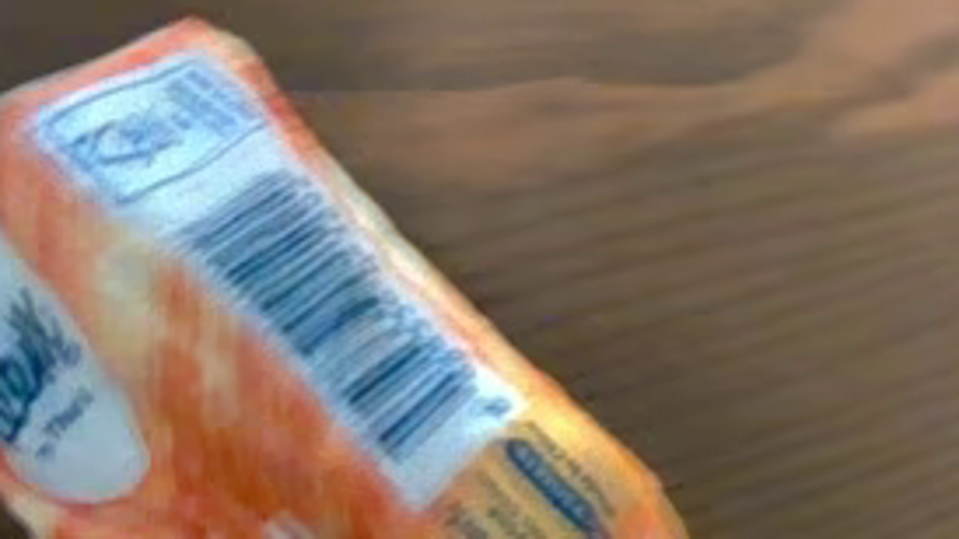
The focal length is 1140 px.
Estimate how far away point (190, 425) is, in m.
0.094
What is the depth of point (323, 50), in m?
0.172
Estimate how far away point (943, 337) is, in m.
0.205
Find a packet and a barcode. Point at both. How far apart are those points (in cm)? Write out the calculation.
Packet: pixel (250, 418), depth ≈ 8.9 cm
Barcode: pixel (390, 372), depth ≈ 8.7 cm
Difference in the image plane ≈ 1.2 cm
Depth difference = 8.9 - 8.7 = 0.2 cm
Straight-line distance = √(difference in the image plane² + depth difference²) = √(1.2² + 0.2²) = 1.2 cm
